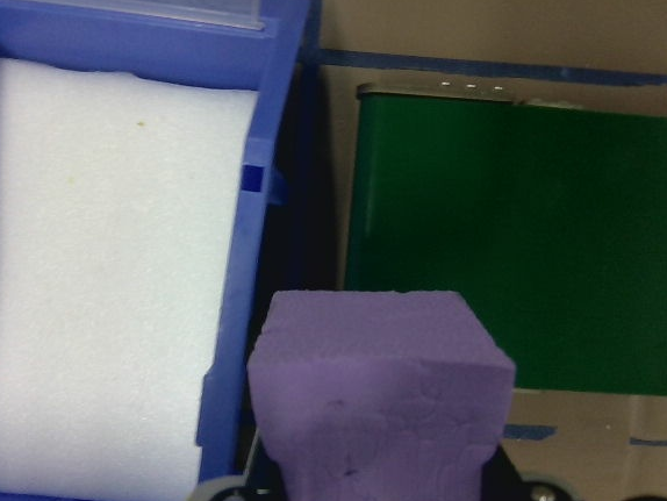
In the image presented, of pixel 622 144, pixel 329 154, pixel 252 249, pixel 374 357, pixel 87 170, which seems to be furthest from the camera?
pixel 329 154

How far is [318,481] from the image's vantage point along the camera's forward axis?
15.0 centimetres

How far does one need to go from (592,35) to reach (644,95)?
52mm

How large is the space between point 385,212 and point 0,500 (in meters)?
0.293

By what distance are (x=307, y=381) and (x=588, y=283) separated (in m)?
0.203

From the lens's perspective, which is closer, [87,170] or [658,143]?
[658,143]

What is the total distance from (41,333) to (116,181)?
0.103 m

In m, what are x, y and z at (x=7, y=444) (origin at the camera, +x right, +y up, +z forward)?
(-0.200, -0.119, 0.327)

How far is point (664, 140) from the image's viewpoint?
0.933 feet

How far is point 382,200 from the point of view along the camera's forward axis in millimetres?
285

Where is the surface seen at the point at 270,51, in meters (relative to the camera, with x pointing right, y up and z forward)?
(-0.034, 0.108, 0.292)

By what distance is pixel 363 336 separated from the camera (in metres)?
0.158

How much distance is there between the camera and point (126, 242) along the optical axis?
1.057 ft

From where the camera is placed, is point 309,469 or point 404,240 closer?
point 309,469

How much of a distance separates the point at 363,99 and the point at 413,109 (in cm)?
2.7

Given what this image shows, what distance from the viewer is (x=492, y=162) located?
0.284m

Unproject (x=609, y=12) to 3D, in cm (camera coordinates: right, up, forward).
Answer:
(17.8, 15.3, 34.7)

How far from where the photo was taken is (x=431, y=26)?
0.347 m

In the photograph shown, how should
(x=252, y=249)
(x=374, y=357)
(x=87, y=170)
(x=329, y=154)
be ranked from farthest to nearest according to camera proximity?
(x=329, y=154), (x=87, y=170), (x=252, y=249), (x=374, y=357)

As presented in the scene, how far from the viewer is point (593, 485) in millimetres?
369

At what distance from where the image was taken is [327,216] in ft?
1.164

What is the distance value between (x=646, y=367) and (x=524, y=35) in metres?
0.215
